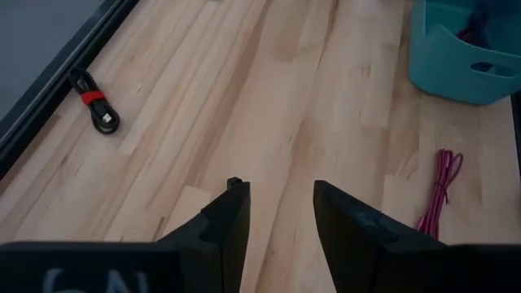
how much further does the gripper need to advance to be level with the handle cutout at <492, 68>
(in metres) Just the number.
0.297
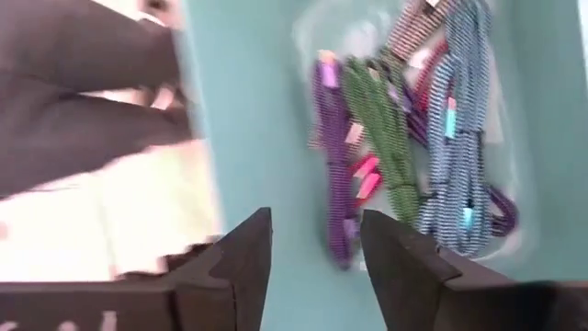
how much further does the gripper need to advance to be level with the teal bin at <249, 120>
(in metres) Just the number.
0.111
